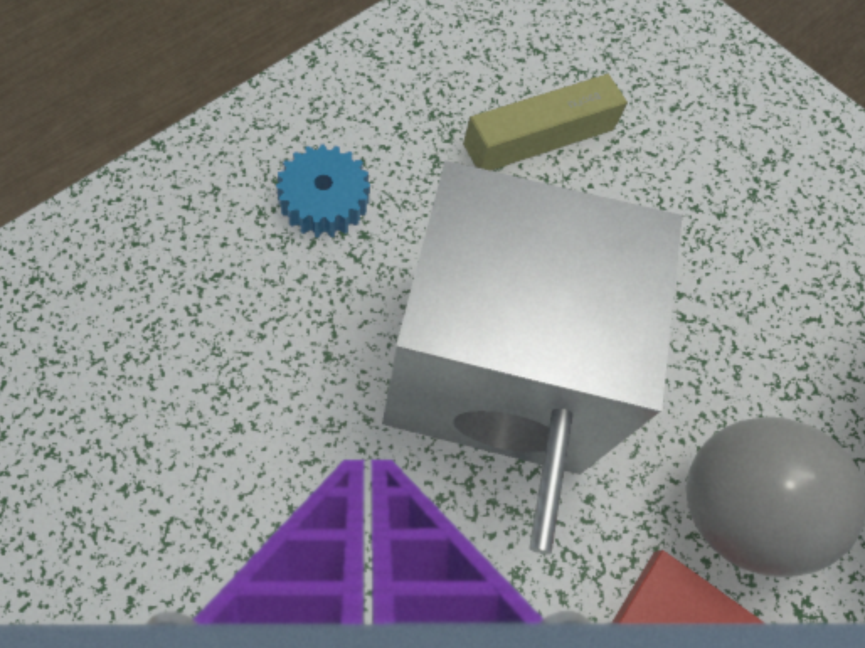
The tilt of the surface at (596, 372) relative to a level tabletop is 0 degrees.
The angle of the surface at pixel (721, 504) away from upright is 24 degrees.
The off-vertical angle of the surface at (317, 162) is 90 degrees.
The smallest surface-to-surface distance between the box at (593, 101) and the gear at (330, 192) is 5 centimetres.
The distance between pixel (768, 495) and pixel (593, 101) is 19 centimetres.
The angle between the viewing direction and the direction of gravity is 26 degrees.
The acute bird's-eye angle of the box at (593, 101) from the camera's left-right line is 24 degrees.
